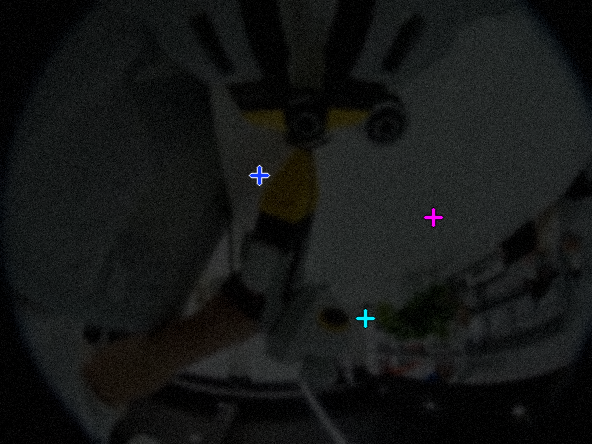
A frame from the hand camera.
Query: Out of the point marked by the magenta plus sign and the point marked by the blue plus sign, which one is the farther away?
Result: point marked by the magenta plus sign
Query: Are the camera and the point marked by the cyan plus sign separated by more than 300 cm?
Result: yes
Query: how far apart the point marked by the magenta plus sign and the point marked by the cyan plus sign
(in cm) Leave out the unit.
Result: 484.4
